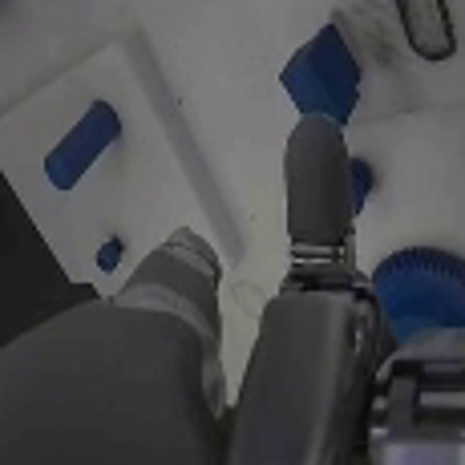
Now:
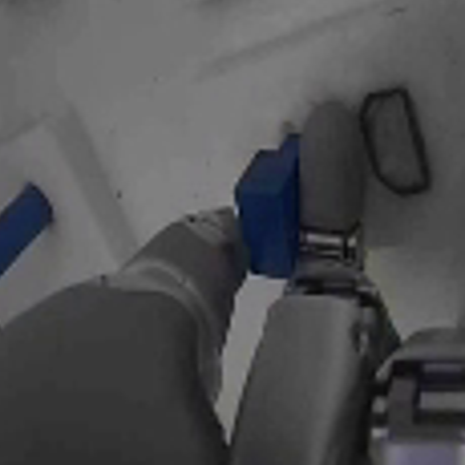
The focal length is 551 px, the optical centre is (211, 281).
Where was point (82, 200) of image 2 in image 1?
[149, 107]
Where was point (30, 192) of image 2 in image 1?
[99, 107]
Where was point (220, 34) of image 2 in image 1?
out of view
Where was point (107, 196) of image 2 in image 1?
[169, 103]
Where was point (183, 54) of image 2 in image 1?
out of view
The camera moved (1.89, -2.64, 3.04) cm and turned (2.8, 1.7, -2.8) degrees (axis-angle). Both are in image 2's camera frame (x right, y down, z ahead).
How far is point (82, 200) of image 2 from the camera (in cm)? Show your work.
Same point in image 1: (149, 107)
Lens distortion: too large to triangulate
Depth ≈ 20.3 cm
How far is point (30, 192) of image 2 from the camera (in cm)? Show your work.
Same point in image 1: (99, 107)
Lens distortion: too large to triangulate
Depth ≈ 21.2 cm
